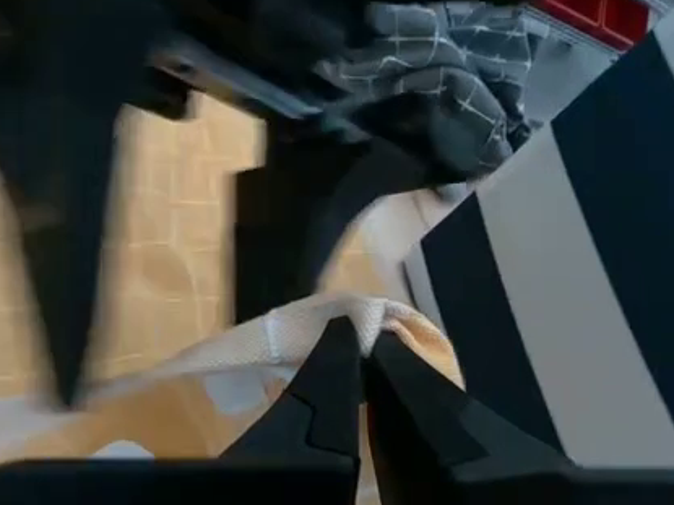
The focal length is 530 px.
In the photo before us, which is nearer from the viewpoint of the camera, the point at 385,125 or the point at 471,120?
the point at 385,125

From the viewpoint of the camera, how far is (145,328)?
0.276m

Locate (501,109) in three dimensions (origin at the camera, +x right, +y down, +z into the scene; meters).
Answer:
(0.151, -0.133, 0.494)

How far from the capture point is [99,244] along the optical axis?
94 millimetres

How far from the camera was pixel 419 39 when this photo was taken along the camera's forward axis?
1.518 ft

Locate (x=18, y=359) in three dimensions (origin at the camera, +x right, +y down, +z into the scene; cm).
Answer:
(-14.8, 5.0, 23.4)

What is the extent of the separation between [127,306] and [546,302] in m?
0.230

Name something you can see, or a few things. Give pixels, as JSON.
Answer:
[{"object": "towel", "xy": [311, 323]}]

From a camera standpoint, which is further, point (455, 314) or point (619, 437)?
point (455, 314)

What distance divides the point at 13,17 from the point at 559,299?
10.85 inches

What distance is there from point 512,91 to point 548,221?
259 mm

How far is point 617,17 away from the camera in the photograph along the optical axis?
3284 mm

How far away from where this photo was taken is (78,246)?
0.305 ft

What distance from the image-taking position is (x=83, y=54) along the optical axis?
0.088 metres

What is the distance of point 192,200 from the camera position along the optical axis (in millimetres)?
330

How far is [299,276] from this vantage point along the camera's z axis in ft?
0.442

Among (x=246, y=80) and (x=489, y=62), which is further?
(x=489, y=62)

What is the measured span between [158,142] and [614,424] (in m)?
0.309
